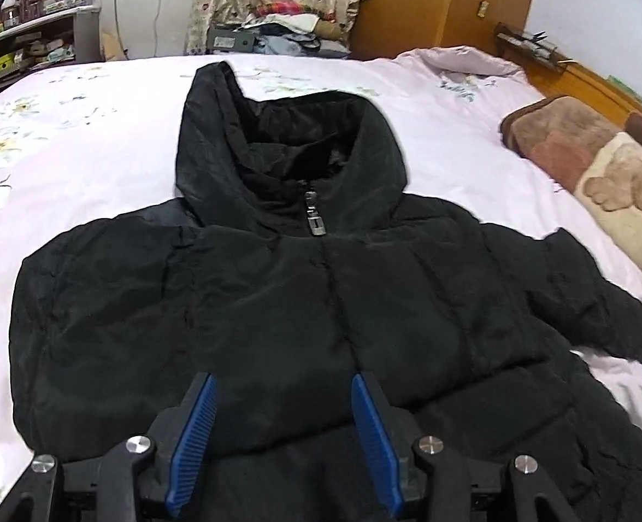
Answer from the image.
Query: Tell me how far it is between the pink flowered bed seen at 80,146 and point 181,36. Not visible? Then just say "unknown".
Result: 154.8 centimeters
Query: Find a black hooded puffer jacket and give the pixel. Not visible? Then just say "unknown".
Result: 320,310
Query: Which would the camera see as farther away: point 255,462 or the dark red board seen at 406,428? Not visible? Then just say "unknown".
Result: unknown
